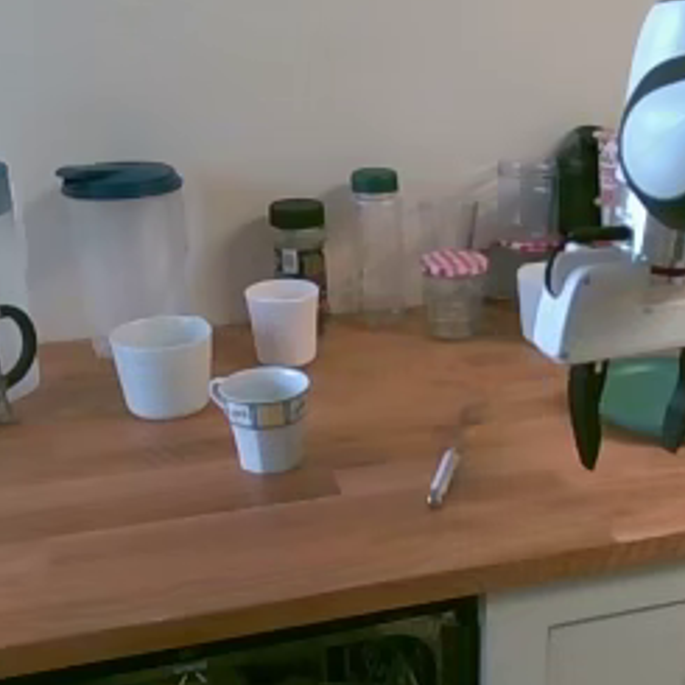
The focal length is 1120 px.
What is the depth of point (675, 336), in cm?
84.7
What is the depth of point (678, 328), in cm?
84.5
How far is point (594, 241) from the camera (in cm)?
79.0
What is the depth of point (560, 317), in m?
0.787
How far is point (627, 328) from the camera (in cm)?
82.1
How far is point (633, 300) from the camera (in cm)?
81.6
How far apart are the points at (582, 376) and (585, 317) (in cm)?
5.5
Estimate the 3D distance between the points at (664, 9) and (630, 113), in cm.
12.0
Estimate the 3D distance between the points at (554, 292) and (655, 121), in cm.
17.2
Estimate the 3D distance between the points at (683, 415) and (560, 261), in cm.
19.1
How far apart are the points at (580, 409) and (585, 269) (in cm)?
12.2
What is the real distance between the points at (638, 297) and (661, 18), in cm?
19.2
